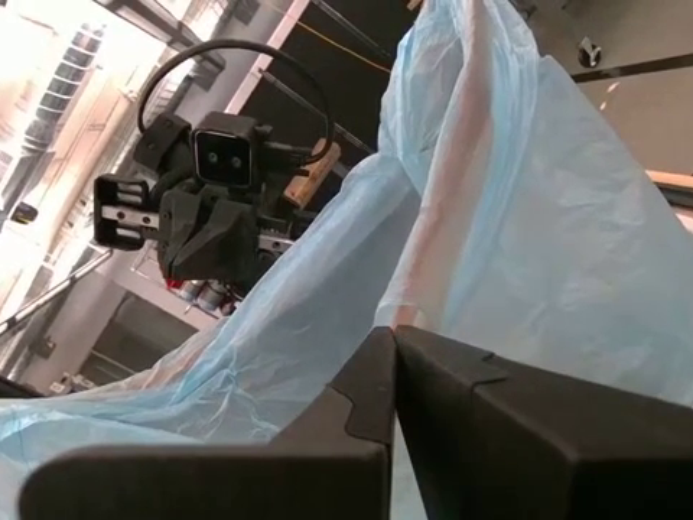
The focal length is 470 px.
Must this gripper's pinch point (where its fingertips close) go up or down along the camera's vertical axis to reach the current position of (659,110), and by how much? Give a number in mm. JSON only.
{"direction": "up", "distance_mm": 658}

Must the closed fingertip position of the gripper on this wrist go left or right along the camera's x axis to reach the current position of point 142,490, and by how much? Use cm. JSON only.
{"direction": "left", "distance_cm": 2.6}

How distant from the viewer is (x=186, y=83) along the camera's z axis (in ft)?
15.222

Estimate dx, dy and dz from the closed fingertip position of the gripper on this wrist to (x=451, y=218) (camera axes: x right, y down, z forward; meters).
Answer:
(0.022, -0.032, 0.034)

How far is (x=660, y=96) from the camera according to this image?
2025 mm

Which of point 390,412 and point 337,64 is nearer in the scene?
point 390,412

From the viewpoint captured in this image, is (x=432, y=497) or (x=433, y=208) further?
(x=433, y=208)

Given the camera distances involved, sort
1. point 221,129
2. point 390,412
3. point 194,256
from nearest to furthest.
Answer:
point 390,412 < point 194,256 < point 221,129

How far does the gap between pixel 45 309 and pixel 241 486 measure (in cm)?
552.7

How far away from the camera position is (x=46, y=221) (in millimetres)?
4361

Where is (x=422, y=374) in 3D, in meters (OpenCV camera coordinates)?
(0.013, 0.020, 0.080)

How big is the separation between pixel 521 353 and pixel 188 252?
0.714 feet

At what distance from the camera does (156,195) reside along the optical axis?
36.4 cm

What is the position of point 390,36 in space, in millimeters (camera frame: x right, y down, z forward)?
(407, -2062, 4315)

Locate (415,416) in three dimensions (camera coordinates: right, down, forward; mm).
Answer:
(12, 28, 84)

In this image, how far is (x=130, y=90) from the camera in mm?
4335

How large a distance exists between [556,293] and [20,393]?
73.3 centimetres

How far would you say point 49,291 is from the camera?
462.1cm

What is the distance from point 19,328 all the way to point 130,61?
2.801m

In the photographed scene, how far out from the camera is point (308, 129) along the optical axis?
4.484 m

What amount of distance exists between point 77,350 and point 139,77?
9.110 ft

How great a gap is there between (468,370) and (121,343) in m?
5.302

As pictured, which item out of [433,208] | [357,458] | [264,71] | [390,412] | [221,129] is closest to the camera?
[357,458]

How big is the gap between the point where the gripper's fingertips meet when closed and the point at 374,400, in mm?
41

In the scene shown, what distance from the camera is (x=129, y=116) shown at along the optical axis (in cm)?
444.3

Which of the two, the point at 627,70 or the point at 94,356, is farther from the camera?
the point at 94,356

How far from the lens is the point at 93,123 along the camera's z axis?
4216 mm
